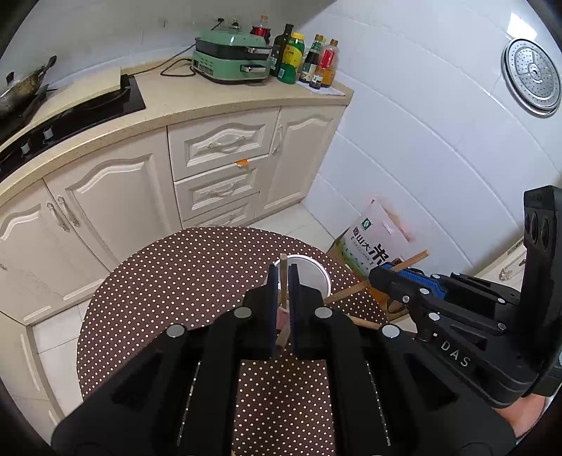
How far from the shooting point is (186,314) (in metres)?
0.283

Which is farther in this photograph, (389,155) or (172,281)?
(389,155)

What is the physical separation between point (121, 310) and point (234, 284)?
0.666 feet

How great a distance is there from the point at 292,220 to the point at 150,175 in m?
0.946

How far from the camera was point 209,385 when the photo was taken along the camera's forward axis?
4.1 cm

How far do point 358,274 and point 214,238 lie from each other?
0.864m

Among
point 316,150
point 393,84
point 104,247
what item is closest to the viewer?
point 104,247

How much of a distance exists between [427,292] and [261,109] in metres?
0.704

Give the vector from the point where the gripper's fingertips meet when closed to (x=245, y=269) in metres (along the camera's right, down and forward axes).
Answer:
(-0.062, 0.055, 0.227)

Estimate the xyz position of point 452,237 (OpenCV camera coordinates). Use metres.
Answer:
(0.748, 0.091, 0.728)

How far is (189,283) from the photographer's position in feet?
1.032

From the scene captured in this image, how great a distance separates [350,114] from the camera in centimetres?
92.6

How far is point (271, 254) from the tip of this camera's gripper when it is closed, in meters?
0.260

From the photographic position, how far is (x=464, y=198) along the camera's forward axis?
25.12 inches

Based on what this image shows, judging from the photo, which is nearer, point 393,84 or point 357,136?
point 393,84

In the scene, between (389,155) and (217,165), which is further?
(389,155)

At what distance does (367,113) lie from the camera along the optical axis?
33.75 inches

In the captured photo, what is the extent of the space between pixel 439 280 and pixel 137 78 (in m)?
1.054

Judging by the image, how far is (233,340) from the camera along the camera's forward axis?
0.199ft

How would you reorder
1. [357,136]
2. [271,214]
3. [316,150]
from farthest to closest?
[271,214]
[316,150]
[357,136]

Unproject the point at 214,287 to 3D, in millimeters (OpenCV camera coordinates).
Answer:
(-108, 114, 324)

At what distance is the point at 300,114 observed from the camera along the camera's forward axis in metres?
0.796

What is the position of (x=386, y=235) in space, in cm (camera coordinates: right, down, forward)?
(43.8, 8.0, 83.4)

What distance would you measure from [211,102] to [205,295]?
0.514m

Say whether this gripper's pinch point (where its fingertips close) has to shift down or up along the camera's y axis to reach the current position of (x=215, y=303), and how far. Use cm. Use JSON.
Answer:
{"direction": "down", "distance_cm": 10.0}

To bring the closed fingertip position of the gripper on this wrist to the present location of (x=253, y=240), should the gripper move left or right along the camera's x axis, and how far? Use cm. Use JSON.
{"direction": "left", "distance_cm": 5.2}

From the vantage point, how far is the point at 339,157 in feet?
3.565
